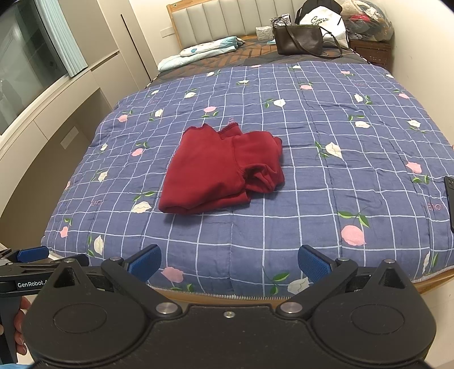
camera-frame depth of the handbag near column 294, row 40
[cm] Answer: 96.7
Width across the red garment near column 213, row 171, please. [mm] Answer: 255
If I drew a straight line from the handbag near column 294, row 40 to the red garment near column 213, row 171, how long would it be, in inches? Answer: 43.1
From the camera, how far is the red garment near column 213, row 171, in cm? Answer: 45.1
